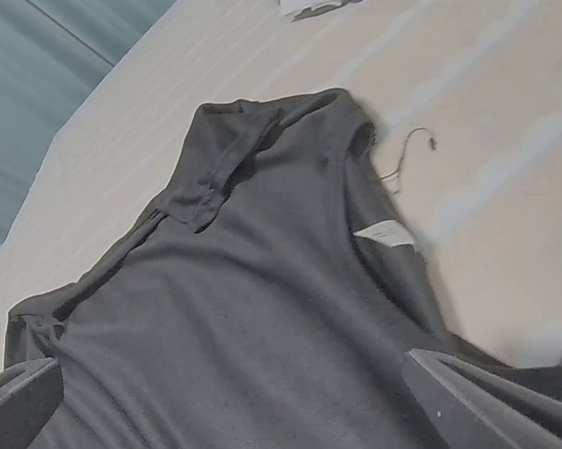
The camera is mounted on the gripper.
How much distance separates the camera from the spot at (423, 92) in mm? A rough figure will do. 220 millimeters.
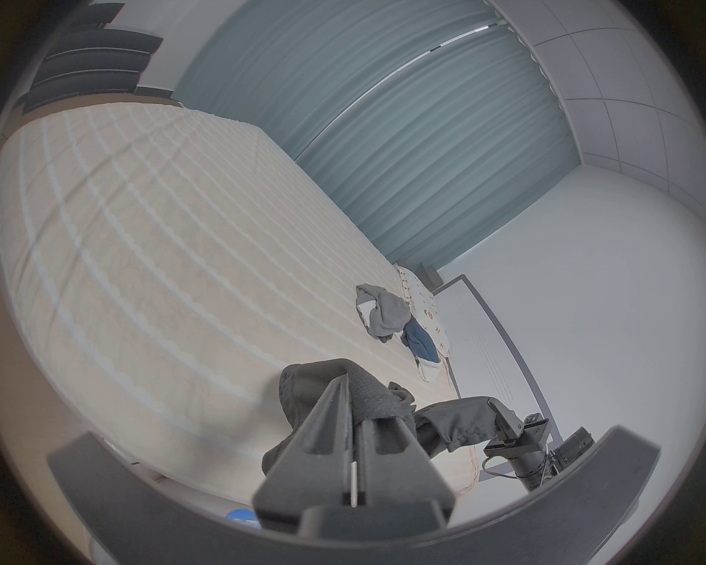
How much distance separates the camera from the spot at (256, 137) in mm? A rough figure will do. 854 millimeters.
